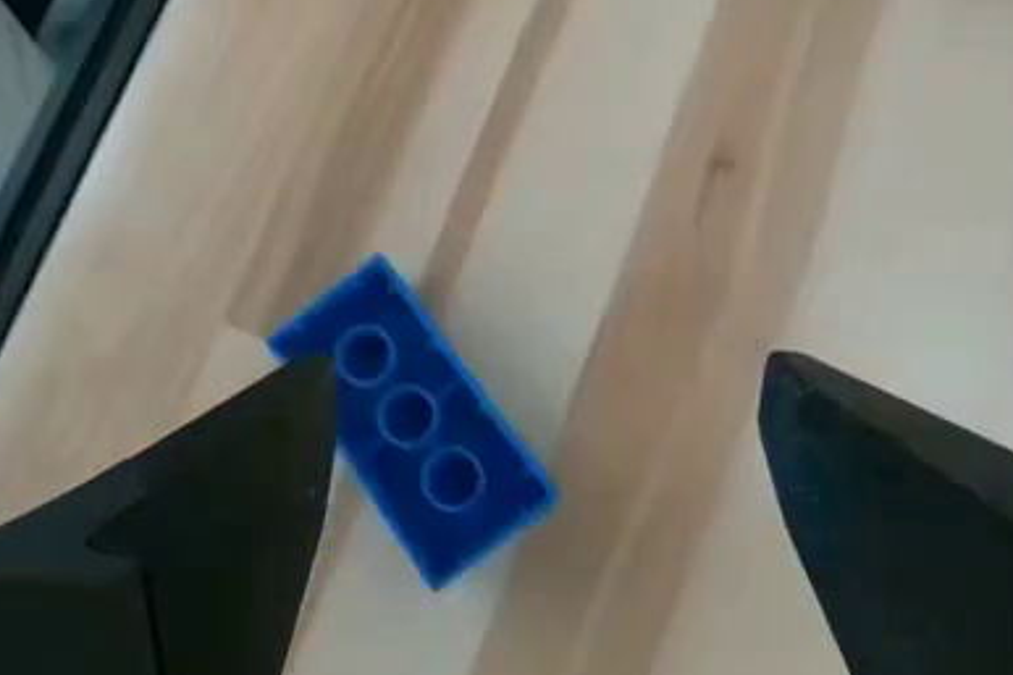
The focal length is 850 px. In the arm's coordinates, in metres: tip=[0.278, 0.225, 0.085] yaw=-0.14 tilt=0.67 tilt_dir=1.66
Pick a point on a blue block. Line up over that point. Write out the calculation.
Blue block: at (452, 476)
Spot straight below the gripper: (584, 439)
Offset right in the image ~ -0.025 m
Offset up in the image ~ -0.010 m
Image right, in the arm's axes = (cos(yaw), sin(yaw)) = (cos(-0.14), sin(-0.14)) = (0.990, -0.140)
Image up, in the arm's axes = (-sin(yaw), cos(yaw)) = (0.140, 0.990)
Move = offset right * image right + offset up * image up = -0.025 * (0.990, -0.140) + (-0.010) * (0.140, 0.990) = (-0.026, -0.006) m
Target = tip + move = (0.278, 0.225) + (-0.026, -0.006) = (0.252, 0.219) m
Length of the move = sqrt((-0.026)**2 + (-0.006)**2) = 0.027 m
Lined up before the move (within 0.02 m)? 0.027 >= 0.02, so no
